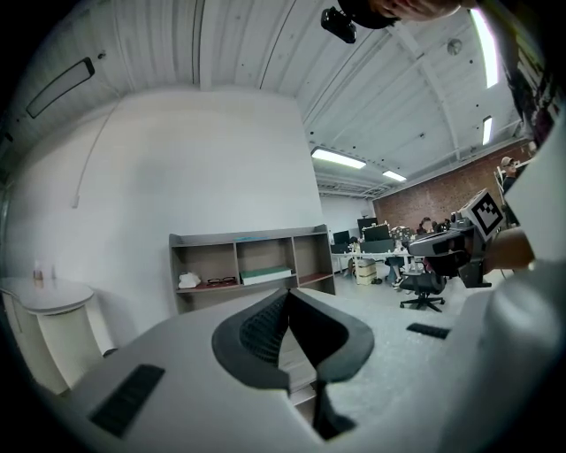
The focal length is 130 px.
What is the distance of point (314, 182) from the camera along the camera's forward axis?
1.03 meters

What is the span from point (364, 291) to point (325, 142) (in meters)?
2.93

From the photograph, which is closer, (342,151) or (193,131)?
(193,131)

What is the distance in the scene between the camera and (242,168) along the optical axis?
827 mm

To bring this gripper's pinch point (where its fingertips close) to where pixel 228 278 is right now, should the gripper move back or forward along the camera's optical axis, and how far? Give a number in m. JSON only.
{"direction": "forward", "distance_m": 0.560}

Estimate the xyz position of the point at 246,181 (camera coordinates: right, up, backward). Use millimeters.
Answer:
(-248, 281, -822)

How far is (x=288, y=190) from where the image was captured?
3.038 ft

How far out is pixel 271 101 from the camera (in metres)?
1.05

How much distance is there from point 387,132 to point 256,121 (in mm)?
2338

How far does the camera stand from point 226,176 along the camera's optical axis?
780 mm

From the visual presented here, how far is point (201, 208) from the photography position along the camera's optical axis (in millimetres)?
697

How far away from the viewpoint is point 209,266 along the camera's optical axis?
2.173 ft

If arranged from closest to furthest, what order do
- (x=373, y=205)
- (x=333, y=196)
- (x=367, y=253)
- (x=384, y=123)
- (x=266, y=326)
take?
(x=266, y=326) → (x=384, y=123) → (x=367, y=253) → (x=333, y=196) → (x=373, y=205)

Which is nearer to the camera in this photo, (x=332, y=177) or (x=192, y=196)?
(x=192, y=196)

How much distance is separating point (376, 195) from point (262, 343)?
5.93m

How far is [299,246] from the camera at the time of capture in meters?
0.88

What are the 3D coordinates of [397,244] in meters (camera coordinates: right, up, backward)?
(2.066, -0.358, -2.007)

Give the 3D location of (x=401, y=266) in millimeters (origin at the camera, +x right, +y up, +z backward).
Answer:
(2256, -809, -2044)

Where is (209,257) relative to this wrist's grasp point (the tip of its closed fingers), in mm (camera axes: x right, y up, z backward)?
(-426, -124, -562)

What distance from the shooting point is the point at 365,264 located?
261.5 cm

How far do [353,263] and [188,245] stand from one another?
348.3 centimetres

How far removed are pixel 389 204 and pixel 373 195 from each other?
70.7cm

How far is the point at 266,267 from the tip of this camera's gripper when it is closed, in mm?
710

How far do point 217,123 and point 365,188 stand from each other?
4.66 m

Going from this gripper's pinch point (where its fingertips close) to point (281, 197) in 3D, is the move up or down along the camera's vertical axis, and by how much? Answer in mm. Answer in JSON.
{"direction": "up", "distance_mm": 240}

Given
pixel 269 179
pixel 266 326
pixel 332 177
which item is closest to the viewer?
pixel 266 326
